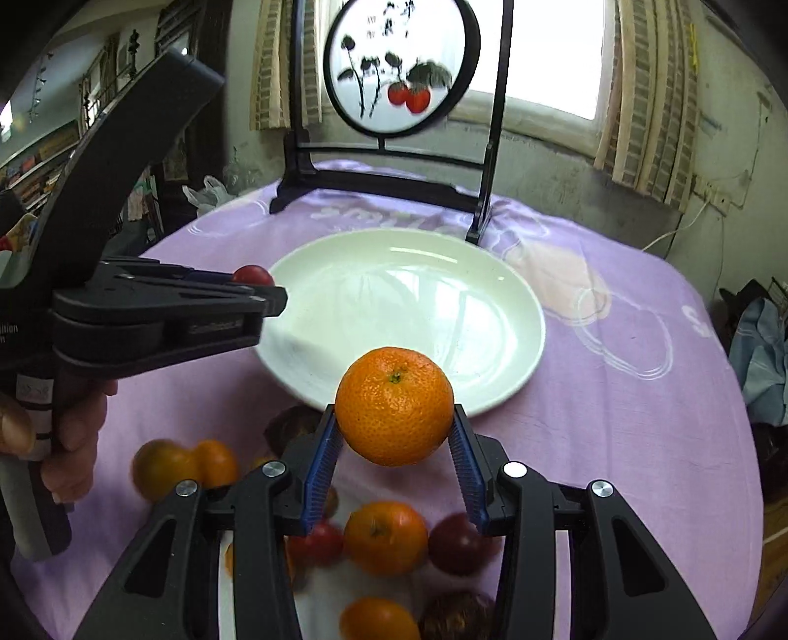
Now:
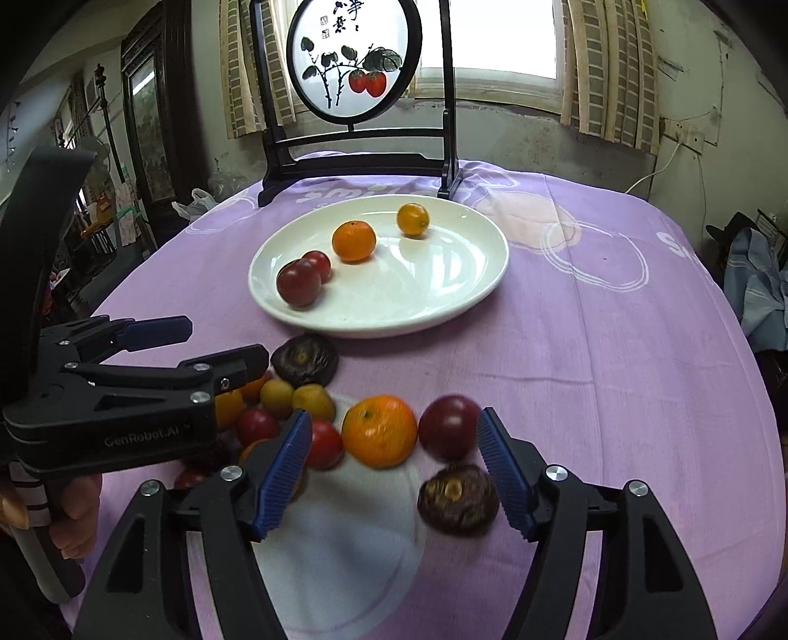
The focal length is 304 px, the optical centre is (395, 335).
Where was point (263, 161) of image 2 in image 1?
[281, 160]
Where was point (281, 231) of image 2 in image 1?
[291, 257]
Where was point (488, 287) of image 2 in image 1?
[522, 379]
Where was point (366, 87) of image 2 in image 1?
[405, 101]
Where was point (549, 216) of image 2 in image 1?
[581, 279]
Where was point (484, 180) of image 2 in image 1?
[514, 223]
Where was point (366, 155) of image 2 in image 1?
[394, 178]
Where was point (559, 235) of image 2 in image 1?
[590, 303]
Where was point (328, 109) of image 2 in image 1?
[360, 118]
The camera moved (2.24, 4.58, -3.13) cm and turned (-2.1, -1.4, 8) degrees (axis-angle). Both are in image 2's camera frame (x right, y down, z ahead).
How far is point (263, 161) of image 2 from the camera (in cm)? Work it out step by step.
Same point in image 1: (281, 160)
Lens distortion: too large to triangulate
Depth ≈ 113.2 cm
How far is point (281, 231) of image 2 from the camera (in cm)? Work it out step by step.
Same point in image 1: (291, 257)
Lens distortion: too large to triangulate
Depth ≈ 32.5 cm
